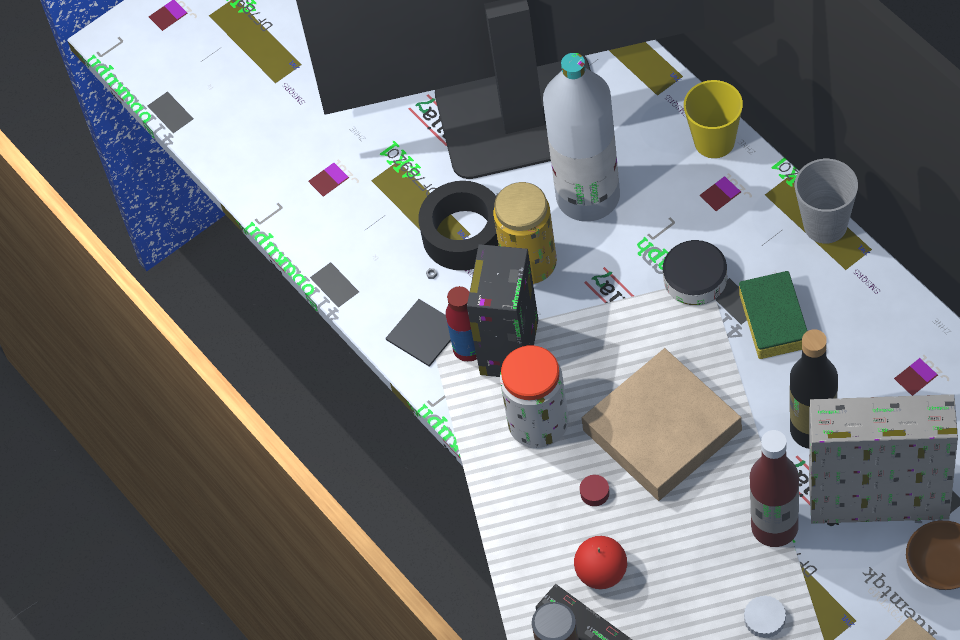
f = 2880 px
Estimate the distance from the camera to the point at (595, 148). Approximately 3.76 metres
Find the distance between the monitor located at (474, 61) and the camera. Approximately 3.86 metres
What's the z-distance of the bottle located at (460, 324) from the camera? Approximately 3.73 metres
What is the Euclidean distance between the point at (594, 573) and the bottle located at (460, 324)? Approximately 0.38 metres
The jar located at (534, 396) — depth? Approximately 3.62 metres
distance camera the point at (809, 232) Approximately 3.84 metres
How far away from the viewer does the point at (594, 573) sit? Approximately 3.59 metres
Using depth, how far is the monitor located at (474, 61) from the point at (595, 148)? Approximately 0.23 metres
